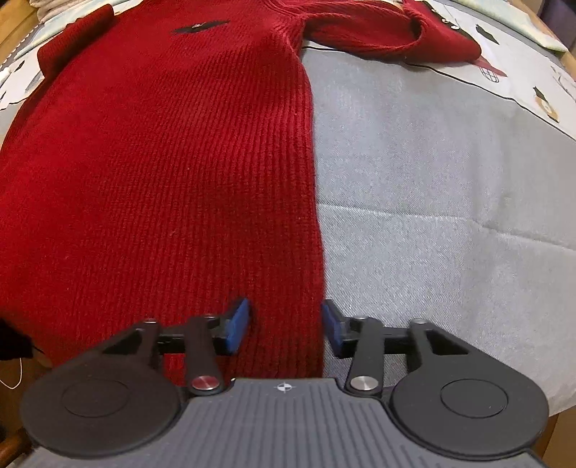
Q: closest to cam between the surface at column 510, row 274 and the surface at column 267, row 50?
A: Closer: the surface at column 510, row 274
Q: Guess how far the surface at column 218, row 296 is from the lens. (Unit: millimeters)
A: Maybe 141 mm.
Q: Can you estimate how far the surface at column 218, row 296 is from the surface at column 127, row 197, in millimeters?
A: Looks like 114 mm.
Q: what is distance of the surface at column 417, row 139 to the camera
(Unit: millimeters)
A: Somewhere near 202 mm.
Q: As seen in the photo, which lies farther from the camera: the surface at column 127, row 197 or the surface at column 298, row 313?
A: the surface at column 127, row 197
Q: please estimate depth for the surface at column 437, row 96
(Unit: millimeters)
A: I'd say 220 mm.
Q: What's the as-the-crow-flies distance from the surface at column 417, row 139 to the surface at column 267, row 50, in millimeters?
A: I get 166 mm.
